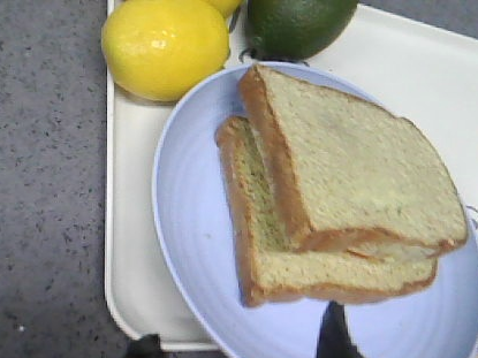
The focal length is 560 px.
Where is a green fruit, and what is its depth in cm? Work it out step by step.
Location: (283, 29)
Edges: (245, 30), (342, 30)
Size in the image = 342 - 245 = 97 px
Physical size ~ 6.4 cm
Depth = focal length * physical size / size in the image = 560 * 6.4 / 97 = 36.9 cm
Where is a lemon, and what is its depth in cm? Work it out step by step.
Location: (160, 45)
Edges: (103, 50), (228, 50)
Size in the image = 228 - 103 = 125 px
Physical size ~ 7.2 cm
Depth = focal length * physical size / size in the image = 560 * 7.2 / 125 = 32.3 cm
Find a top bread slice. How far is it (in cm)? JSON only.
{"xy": [361, 183], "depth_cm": 29.8}
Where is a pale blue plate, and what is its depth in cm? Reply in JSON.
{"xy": [419, 339], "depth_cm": 34.3}
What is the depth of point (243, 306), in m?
0.306
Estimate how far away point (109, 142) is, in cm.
31.3
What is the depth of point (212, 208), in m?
0.329
